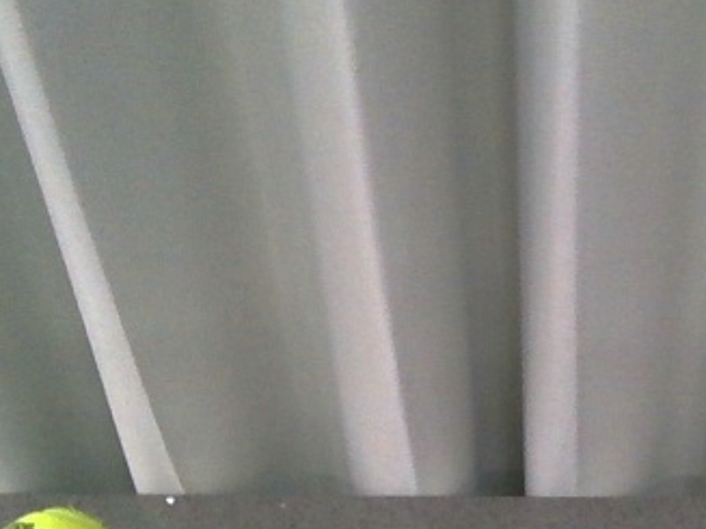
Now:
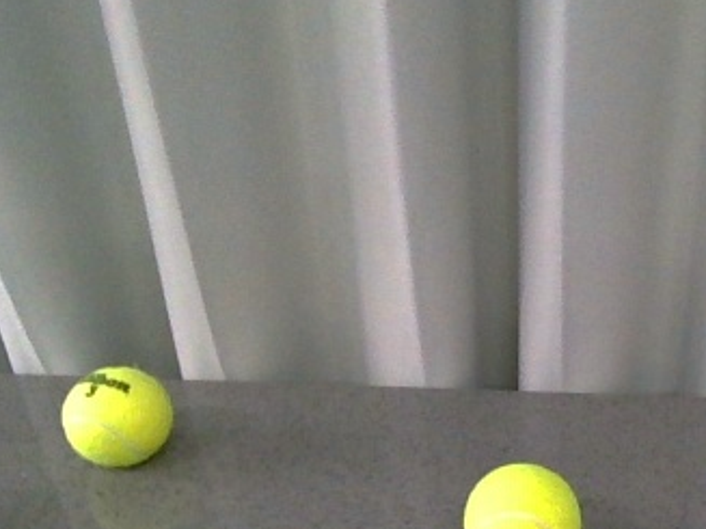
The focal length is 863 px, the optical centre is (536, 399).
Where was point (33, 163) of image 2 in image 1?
out of view
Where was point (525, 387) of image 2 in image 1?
[533, 490]
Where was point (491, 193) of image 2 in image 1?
[488, 277]
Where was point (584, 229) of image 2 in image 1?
[600, 322]
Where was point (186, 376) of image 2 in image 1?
[140, 490]
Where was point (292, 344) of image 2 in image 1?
[262, 447]
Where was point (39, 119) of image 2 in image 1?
out of view
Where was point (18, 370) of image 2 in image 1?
out of view
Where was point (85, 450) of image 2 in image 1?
out of view
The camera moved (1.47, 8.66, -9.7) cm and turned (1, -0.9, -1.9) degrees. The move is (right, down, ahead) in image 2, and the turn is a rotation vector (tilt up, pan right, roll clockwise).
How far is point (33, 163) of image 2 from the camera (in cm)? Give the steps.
In image 1: out of view, so can't triangulate
Estimated depth ≈ 64.0 cm
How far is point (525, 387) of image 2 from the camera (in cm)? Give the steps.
In image 1: (533, 490)
Lens distortion: small
Corrected for the turn = (533, 490) rotated by (-1, 0.9, 1.9) degrees = (543, 505)
Parallax in y = 505 - 387 = 118 px
Pixels from centre = 505 - 399 = 106 px
Depth = (focal length * move down - pixels from centre * move ahead) / parallax = (863 * 8.66 - 106 * (-9.7)) / 118 = (7473.58 - (-1028.2)) / 118 = 8501.78 / 118 = 72.0 cm
